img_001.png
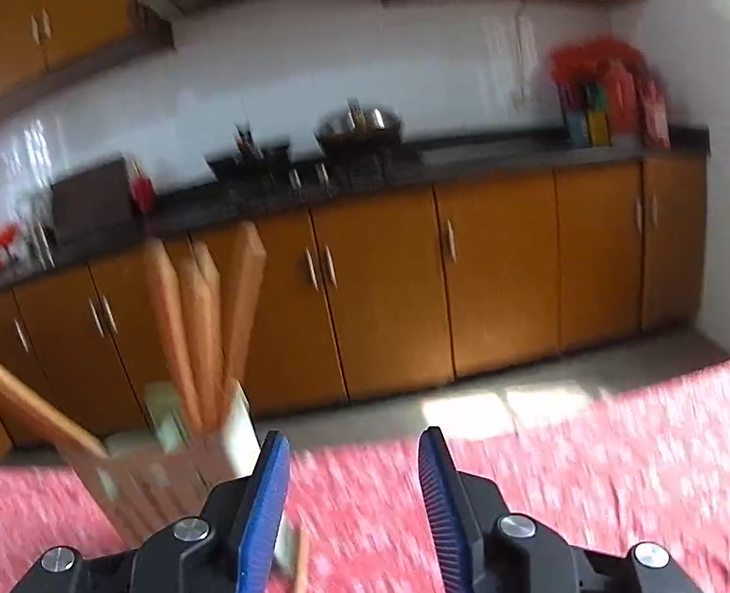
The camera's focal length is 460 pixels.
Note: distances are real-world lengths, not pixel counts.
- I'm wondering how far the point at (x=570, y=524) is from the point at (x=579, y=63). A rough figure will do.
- 6 ft.
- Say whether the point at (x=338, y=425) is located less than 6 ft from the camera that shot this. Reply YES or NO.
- YES.
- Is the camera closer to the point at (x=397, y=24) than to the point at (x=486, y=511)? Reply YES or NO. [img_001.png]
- NO.
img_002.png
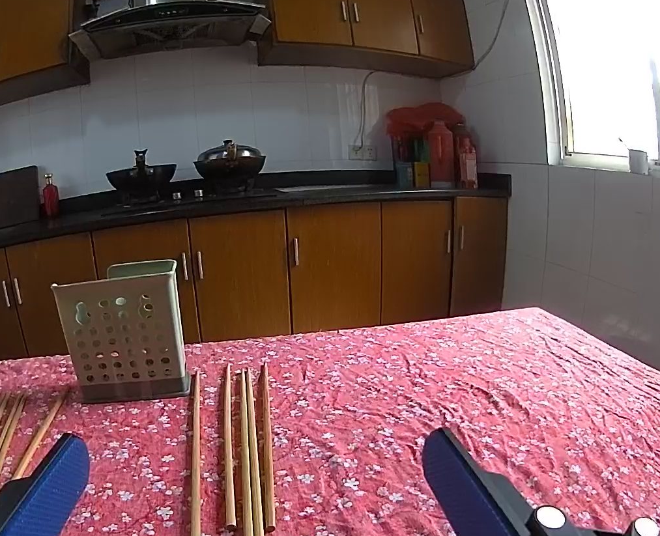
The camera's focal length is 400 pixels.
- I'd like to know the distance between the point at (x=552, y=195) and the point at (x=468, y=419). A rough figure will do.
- 5 ft.
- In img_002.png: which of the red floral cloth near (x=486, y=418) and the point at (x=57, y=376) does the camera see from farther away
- The point at (x=57, y=376).
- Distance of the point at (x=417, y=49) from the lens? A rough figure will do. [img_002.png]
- 6 ft.
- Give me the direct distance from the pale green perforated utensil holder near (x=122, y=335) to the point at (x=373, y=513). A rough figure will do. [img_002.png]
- 1 ft.
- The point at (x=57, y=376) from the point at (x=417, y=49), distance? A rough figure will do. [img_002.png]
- 7 ft.
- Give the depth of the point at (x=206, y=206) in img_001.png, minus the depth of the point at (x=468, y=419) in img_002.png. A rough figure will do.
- 4 ft.
